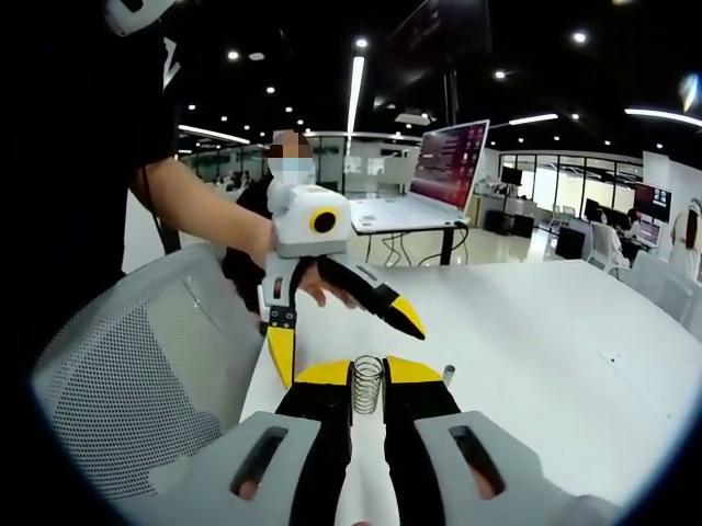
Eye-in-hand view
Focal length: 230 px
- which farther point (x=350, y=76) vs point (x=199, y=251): point (x=350, y=76)
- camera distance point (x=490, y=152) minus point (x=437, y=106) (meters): 1.2
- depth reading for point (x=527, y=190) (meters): 4.7
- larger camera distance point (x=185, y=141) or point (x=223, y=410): point (x=185, y=141)
